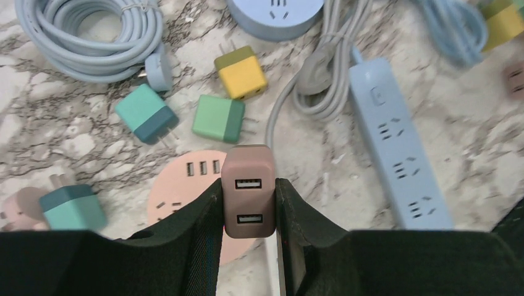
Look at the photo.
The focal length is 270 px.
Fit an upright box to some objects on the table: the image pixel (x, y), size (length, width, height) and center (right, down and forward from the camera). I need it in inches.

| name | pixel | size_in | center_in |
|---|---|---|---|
| green usb wall charger | [143, 111] | [1.9, 1.6, 1.1] | [-4.3, -1.2, 10.4] |

